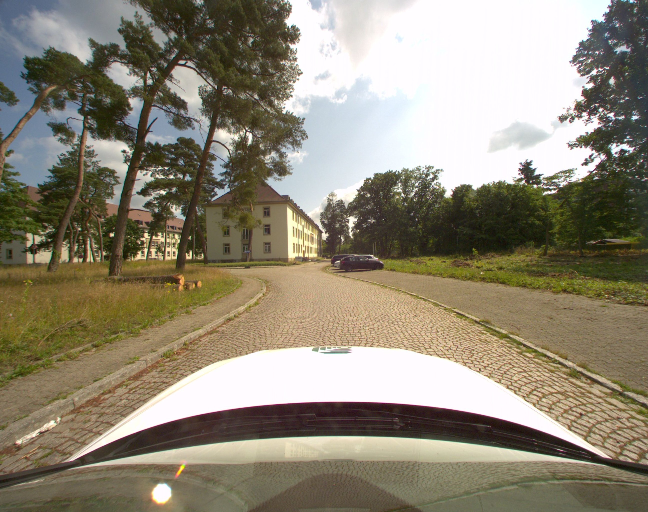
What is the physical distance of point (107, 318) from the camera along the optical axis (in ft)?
17.2

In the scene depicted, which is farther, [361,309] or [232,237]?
[232,237]

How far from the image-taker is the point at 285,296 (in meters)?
9.35

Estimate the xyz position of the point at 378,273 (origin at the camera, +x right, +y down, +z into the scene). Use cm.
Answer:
(412, 150, 1984)

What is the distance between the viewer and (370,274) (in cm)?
1884

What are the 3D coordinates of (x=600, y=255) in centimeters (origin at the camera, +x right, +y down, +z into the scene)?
(3142, 9, 2800)

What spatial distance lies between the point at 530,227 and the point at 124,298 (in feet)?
214

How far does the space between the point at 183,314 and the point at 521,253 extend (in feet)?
162

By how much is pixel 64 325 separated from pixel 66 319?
765 millimetres

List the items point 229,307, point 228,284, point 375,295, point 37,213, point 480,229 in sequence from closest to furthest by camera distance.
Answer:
point 229,307 → point 375,295 → point 228,284 → point 37,213 → point 480,229

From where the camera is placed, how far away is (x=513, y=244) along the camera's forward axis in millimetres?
54807

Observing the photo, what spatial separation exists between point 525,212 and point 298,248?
47.6 m

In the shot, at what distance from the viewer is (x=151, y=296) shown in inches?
273

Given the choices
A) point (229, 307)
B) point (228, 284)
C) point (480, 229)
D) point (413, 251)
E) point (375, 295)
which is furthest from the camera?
point (413, 251)

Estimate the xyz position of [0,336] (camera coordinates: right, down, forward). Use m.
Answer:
(-4.94, 1.22, 3.65)

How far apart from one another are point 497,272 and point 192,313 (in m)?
14.0

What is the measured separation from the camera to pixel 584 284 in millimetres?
8484

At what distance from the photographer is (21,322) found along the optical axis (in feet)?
13.3

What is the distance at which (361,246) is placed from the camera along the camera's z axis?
68.2 metres

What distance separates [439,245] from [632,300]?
214 feet

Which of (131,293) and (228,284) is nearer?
(131,293)

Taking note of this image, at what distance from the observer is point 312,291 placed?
1029 centimetres

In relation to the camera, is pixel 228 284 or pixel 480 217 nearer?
pixel 228 284
